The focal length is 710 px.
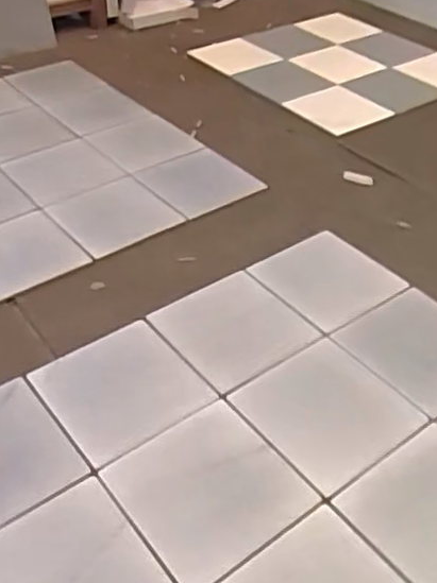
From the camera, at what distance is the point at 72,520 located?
1.343 meters

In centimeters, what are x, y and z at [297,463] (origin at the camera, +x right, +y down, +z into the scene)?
(15.6, 34.0, 145.3)

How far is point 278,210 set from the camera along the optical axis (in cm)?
216.6

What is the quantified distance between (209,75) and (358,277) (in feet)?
4.351

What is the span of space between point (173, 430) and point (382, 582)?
1.621 feet

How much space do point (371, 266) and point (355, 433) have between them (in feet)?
1.978

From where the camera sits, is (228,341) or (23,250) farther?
(23,250)

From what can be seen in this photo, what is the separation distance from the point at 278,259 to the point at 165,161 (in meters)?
0.653

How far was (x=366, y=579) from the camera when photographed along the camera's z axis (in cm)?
127.4

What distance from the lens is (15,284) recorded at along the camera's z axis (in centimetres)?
190.8

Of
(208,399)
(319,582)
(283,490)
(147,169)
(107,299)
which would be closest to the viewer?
(319,582)

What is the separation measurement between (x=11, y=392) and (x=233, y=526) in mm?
551

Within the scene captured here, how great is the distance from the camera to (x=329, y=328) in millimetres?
1766

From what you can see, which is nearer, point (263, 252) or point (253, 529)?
point (253, 529)

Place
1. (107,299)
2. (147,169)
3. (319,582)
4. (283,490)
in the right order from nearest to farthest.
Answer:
(319,582)
(283,490)
(107,299)
(147,169)

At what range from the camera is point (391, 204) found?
89.01 inches

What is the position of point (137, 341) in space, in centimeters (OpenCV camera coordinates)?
(-19.1, 11.6, 169.8)

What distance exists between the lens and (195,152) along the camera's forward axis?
2.448 m

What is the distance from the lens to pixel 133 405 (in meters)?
1.559

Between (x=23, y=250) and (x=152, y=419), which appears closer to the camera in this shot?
(x=152, y=419)

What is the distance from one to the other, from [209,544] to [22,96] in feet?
6.282

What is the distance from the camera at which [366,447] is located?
1.472 meters

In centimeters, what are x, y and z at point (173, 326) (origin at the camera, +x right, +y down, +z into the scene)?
(-10.9, 8.4, 174.6)
